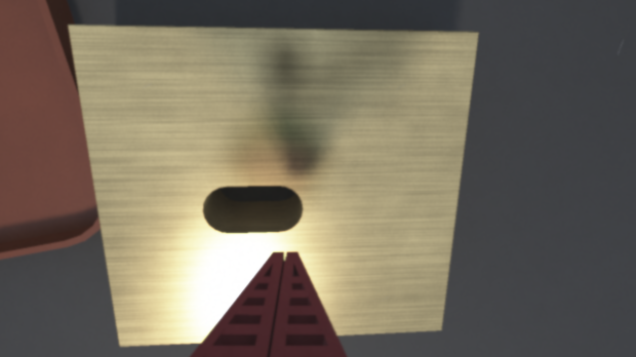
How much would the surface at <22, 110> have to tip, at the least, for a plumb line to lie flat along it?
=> 90 degrees
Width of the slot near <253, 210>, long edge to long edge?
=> 0.9 inches
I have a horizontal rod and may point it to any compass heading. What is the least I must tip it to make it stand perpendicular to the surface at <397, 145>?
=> 90 degrees
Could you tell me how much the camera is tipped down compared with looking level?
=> 71 degrees
